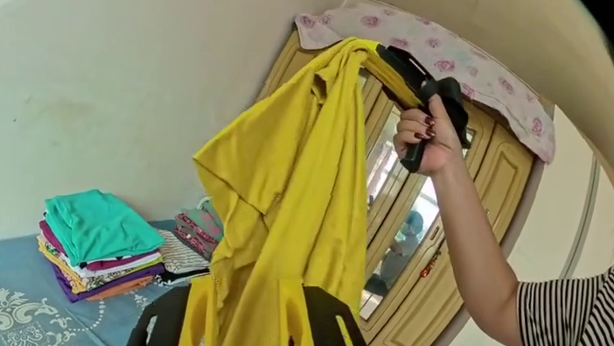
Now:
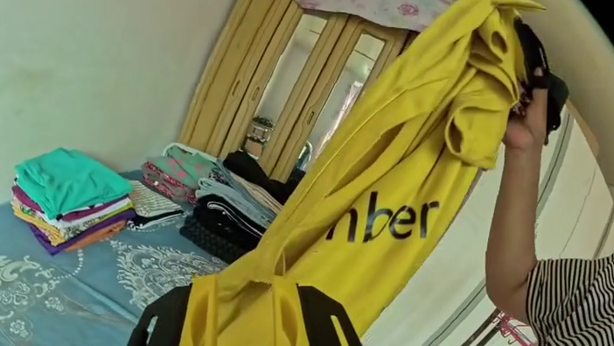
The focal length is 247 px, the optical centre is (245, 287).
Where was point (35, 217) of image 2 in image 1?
[59, 259]
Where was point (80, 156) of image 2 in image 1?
[113, 201]
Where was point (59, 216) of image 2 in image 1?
[83, 264]
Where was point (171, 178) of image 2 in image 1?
[205, 233]
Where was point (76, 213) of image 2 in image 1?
[102, 263]
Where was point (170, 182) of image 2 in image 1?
[203, 237]
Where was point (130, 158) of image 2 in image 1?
[165, 207]
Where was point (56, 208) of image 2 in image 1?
[81, 254]
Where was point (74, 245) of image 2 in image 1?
[96, 296]
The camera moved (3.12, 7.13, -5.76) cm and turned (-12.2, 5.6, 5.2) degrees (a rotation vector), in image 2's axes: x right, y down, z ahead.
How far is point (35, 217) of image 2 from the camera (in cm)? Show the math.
In image 1: (59, 259)
Lens distortion: too large to triangulate
Depth by eye ≈ 64.9 cm
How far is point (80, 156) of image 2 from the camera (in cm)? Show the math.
In image 1: (113, 201)
Lens distortion: too large to triangulate
Depth by eye ≈ 80.8 cm
